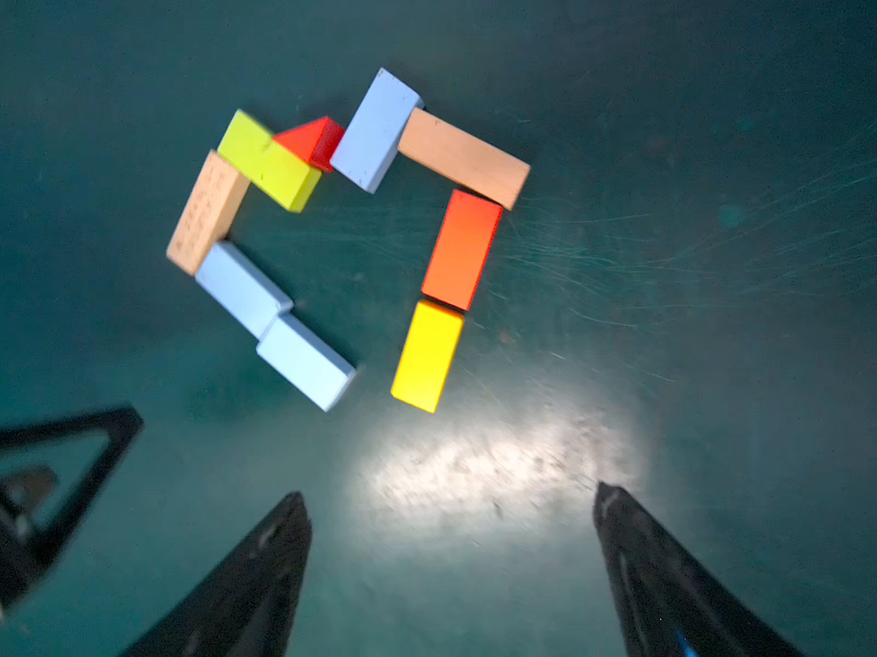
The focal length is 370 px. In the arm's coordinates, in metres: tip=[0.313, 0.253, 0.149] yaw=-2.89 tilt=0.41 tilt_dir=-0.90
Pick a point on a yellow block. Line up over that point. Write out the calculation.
Yellow block: pixel (434, 332)
Spot straight below the gripper: (491, 384)
Error right in the image ≈ -0.034 m
Error up in the image ≈ 0.032 m
Image right, in the arm's axes = (cos(yaw), sin(yaw)) = (cos(-2.89), sin(-2.89)) = (-0.969, -0.249)
Image up, in the arm's axes = (-sin(yaw), cos(yaw)) = (0.249, -0.969)
Move = error right · image right + error up · image up = -0.034 · (-0.969, -0.249) + 0.032 · (0.249, -0.969) = (0.041, -0.023) m
Target = tip + move = (0.313, 0.253) + (0.041, -0.023) = (0.354, 0.230) m
Length of the move = √(0.041² + (-0.023)²) = 0.047 m
Lined up before moving (within 0.02 m)? 0.047 ≥ 0.02, so no
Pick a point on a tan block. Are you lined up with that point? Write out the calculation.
Tan block: pixel (218, 190)
Spot straight below the gripper: (491, 384)
Error right in the image ≈ -0.177 m
Error up in the image ≈ 0.116 m
Image right, in the arm's axes = (cos(yaw), sin(yaw)) = (cos(-2.89), sin(-2.89)) = (-0.969, -0.249)
Image up, in the arm's axes = (-sin(yaw), cos(yaw)) = (0.249, -0.969)
Move = error right · image right + error up · image up = -0.177 · (-0.969, -0.249) + 0.116 · (0.249, -0.969) = (0.200, -0.068) m
Target = tip + move = (0.313, 0.253) + (0.200, -0.068) = (0.513, 0.185) m
Length of the move = √(0.200² + (-0.068)²) = 0.211 m
Lined up (within 0.02 m)? 0.211 ≥ 0.02, so no
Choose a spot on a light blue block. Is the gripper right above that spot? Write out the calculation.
Light blue block: pixel (365, 154)
Spot straight below the gripper: (491, 384)
Error right in the image ≈ -0.076 m
Error up in the image ≈ 0.131 m
Image right, in the arm's axes = (cos(yaw), sin(yaw)) = (cos(-2.89), sin(-2.89)) = (-0.969, -0.249)
Image up, in the arm's axes = (-sin(yaw), cos(yaw)) = (0.249, -0.969)
Move = error right · image right + error up · image up = -0.076 · (-0.969, -0.249) + 0.131 · (0.249, -0.969) = (0.106, -0.108) m
Target = tip + move = (0.313, 0.253) + (0.106, -0.108) = (0.419, 0.145) m
Length of the move = √(0.106² + (-0.108)²) = 0.151 m
Lined up (within 0.02 m)? 0.151 ≥ 0.02, so no
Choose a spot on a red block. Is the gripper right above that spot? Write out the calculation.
Red block: pixel (313, 140)
Spot straight below the gripper: (491, 384)
Error right in the image ≈ -0.105 m
Error up in the image ≈ 0.138 m
Image right, in the arm's axes = (cos(yaw), sin(yaw)) = (cos(-2.89), sin(-2.89)) = (-0.969, -0.249)
Image up, in the arm's axes = (-sin(yaw), cos(yaw)) = (0.249, -0.969)
Move = error right · image right + error up · image up = -0.105 · (-0.969, -0.249) + 0.138 · (0.249, -0.969) = (0.136, -0.108) m
Target = tip + move = (0.313, 0.253) + (0.136, -0.108) = (0.449, 0.145) m
Length of the move = √(0.136² + (-0.108)²) = 0.174 m
Lined up (within 0.02 m)? 0.174 ≥ 0.02, so no
